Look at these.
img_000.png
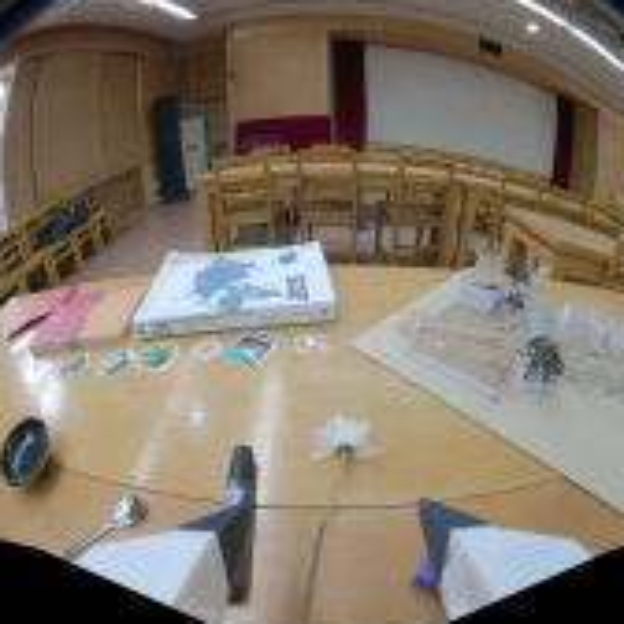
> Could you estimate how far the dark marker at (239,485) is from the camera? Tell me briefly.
Depth: 8.6in.
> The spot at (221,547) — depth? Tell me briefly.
The spot at (221,547) sits about 3.6in away.
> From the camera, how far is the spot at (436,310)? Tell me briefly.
Its depth is about 18.0in.
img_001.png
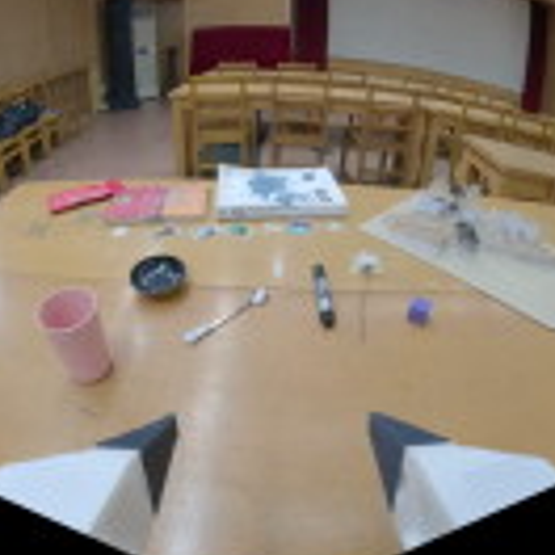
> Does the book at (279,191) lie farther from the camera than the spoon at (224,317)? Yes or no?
yes
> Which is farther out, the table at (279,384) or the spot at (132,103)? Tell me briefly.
It's the spot at (132,103).
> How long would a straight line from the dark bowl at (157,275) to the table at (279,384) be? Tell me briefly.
Looks like 11.1in.
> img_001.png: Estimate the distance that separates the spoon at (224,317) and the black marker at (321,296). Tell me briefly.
Close to 5.8in.
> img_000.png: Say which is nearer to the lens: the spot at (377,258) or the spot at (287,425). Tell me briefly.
It looks like the spot at (287,425) is nearer.
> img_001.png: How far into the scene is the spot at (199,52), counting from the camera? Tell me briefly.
It's about 200.2in away.
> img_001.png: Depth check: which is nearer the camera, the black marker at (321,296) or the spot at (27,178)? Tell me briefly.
Closer: the black marker at (321,296)
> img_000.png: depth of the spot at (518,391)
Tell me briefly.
Looks like 12.2in.
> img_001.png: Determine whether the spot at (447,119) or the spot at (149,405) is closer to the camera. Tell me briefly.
The spot at (149,405) is in front.
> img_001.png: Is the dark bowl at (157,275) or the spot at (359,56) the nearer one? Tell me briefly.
The dark bowl at (157,275) is closer.
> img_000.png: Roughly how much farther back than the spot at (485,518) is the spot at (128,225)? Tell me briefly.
About 159.8in further away.
